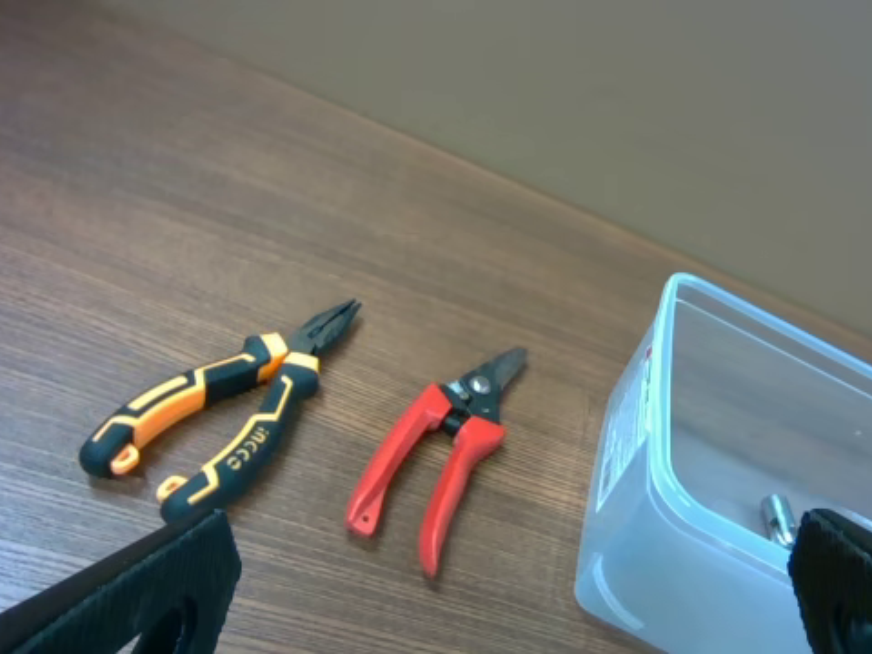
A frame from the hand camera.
(1) what sideways move puts the gripper in line with the pliers located at (273,360)?
Solution: My estimate is 120 mm left.
(2) Distance between end-effector fingertips and the container located at (754,416)?
Solution: Close to 310 mm.
(3) Report the distance the pliers located at (273,360) lies ahead of the fingertips along the gripper's heading.
Solution: Still 180 mm.
